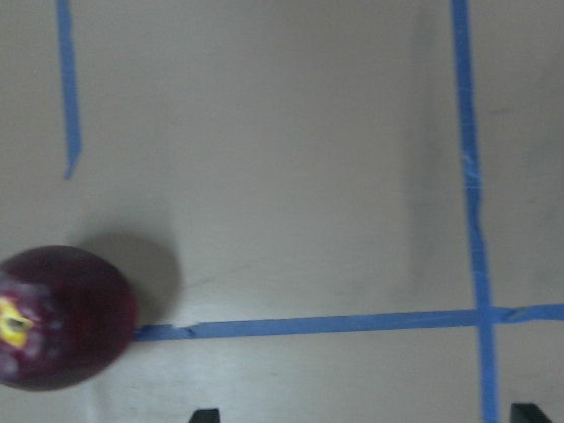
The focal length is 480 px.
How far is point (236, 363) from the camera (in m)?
0.296
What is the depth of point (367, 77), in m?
0.282
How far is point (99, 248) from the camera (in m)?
0.300
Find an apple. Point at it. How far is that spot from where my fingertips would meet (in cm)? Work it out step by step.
Where the fingertips would meet: pixel (361, 416), depth ≈ 16.0 cm
Apple: pixel (66, 303), depth ≈ 25.0 cm
Forward = object depth - fingertip depth = 25.0 - 16.0 = 9.0 cm
Right of the fingertips ≈ -14.9 cm
Down from the fingertips ≈ -2.7 cm
Distance = sqrt(forward^2 + right^2 + down^2) = sqrt(9.0^2 + (-14.9)^2 + (-2.7)^2) = 17.6 cm
